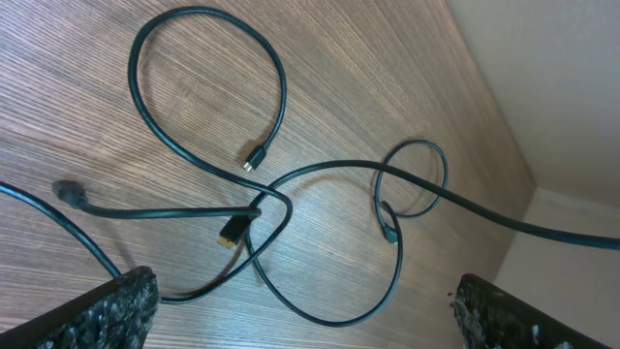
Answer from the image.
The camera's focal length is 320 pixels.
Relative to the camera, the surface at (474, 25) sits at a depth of 454 mm.
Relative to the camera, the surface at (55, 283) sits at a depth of 237 mm.
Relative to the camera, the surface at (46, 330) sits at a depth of 58 mm.
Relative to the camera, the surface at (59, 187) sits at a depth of 224 mm.
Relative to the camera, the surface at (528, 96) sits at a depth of 539 mm.
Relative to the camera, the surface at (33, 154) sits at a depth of 211 mm.
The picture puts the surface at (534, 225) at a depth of 839 mm.
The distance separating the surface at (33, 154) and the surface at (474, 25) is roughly 532 mm.
